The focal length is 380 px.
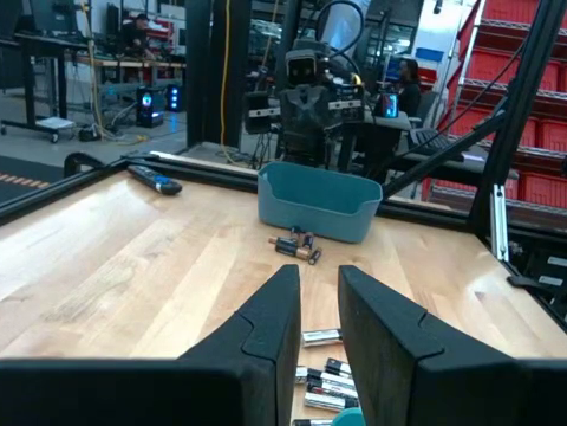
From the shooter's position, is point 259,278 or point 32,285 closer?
point 32,285

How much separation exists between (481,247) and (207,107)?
423.9cm

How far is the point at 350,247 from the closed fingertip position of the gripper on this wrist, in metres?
0.51

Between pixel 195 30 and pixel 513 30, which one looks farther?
pixel 195 30

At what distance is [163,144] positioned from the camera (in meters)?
4.54

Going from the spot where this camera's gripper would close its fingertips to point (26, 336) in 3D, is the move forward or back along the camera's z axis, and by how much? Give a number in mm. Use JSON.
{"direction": "forward", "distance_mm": 216}

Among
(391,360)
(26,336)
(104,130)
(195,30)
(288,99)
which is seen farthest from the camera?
(104,130)

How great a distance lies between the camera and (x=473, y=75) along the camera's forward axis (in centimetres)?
242.0

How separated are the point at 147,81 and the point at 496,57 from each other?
3.96 metres

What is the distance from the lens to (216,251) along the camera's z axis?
0.53m

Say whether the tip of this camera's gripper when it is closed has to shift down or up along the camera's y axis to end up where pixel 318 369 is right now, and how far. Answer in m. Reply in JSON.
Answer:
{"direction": "down", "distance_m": 0.117}

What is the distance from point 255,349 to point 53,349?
32.9 cm

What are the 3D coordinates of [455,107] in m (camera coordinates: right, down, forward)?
(1.120, -0.688, 2.471)

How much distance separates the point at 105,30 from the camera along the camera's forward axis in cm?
399.9

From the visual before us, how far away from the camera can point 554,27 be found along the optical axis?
25.51 inches

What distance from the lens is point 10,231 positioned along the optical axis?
0.49 meters

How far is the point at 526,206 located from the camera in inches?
101.56

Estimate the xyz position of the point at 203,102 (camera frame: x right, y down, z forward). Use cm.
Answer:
(-93.4, -129.4, 450.7)

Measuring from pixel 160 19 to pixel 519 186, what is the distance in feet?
13.34

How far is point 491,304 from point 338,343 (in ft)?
0.81

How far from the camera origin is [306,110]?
53.8 centimetres

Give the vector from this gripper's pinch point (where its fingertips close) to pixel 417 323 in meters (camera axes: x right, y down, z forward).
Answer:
(0.013, 0.000, -0.040)

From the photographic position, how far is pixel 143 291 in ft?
1.35

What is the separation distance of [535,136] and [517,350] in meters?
2.79

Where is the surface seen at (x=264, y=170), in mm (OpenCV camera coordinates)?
(-35, -75, 689)

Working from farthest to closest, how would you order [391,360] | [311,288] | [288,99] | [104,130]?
[104,130] → [288,99] → [311,288] → [391,360]

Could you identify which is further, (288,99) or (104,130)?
(104,130)
